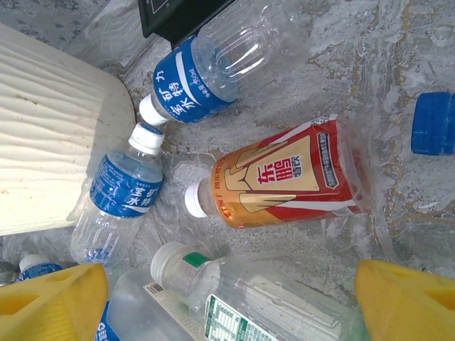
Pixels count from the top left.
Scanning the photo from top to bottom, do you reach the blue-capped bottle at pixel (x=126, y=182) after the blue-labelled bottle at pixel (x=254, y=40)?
yes

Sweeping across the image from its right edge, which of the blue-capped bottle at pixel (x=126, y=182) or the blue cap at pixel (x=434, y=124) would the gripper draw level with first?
the blue cap

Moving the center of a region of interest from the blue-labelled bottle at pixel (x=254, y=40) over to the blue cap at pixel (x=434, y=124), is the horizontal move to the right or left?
right

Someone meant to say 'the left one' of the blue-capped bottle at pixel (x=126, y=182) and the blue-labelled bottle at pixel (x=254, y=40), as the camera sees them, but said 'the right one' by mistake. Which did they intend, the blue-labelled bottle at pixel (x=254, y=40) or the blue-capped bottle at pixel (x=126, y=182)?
the blue-capped bottle

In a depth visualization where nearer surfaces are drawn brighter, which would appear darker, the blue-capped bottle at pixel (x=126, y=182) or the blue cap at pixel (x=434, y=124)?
the blue-capped bottle

